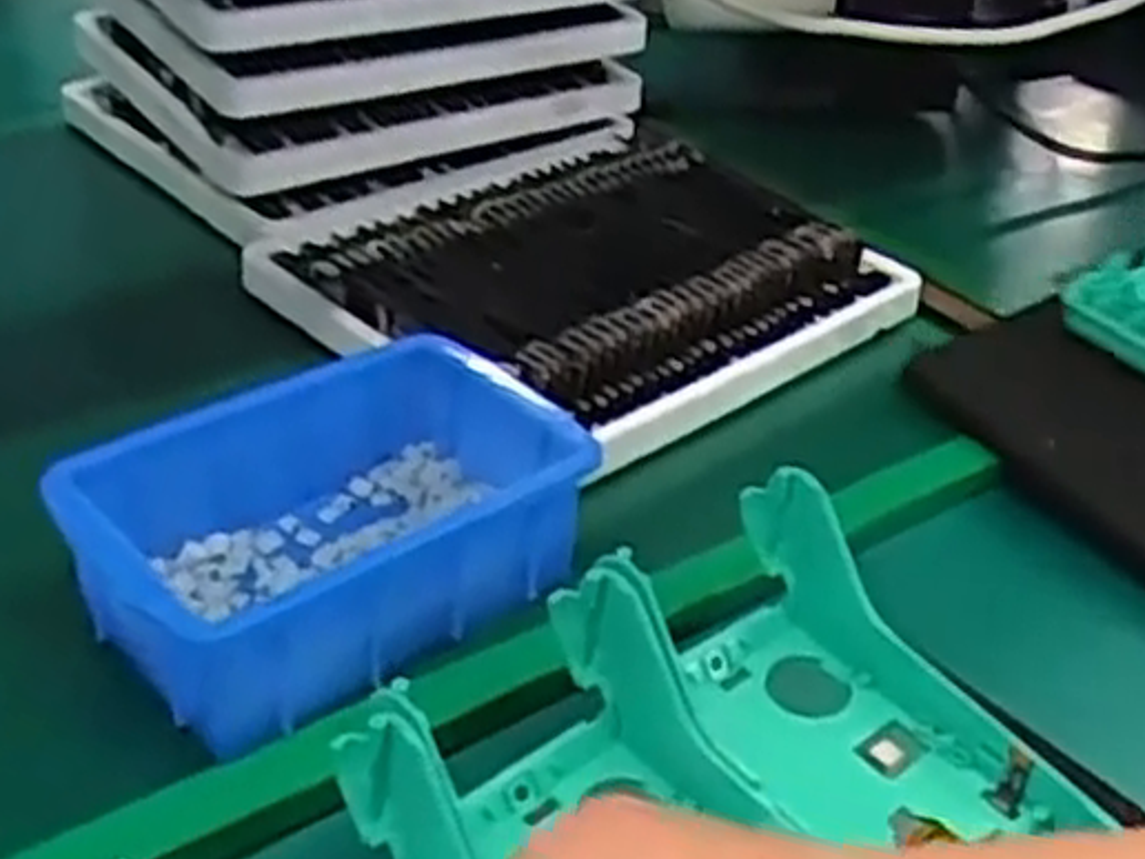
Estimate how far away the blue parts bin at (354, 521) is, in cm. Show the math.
Edges: (97, 637), (559, 408)
Actual size ≈ 16.3 cm
Apparent size = sqrt((559 - 97)^2 + (637 - 408)^2) = 516 px
Focal length ≈ 1530 px
Distance from the camera = focal length * actual size / apparent size = 1530 * 16.3 / 516 = 48.3 cm
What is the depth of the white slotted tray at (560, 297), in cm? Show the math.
Edges: (244, 253), (920, 301)
Actual size ≈ 29.8 cm
Apparent size = sqrt((920 - 244)^2 + (301 - 253)^2) = 678 px
Distance from the camera = focal length * actual size / apparent size = 1530 * 29.8 / 678 = 67.2 cm
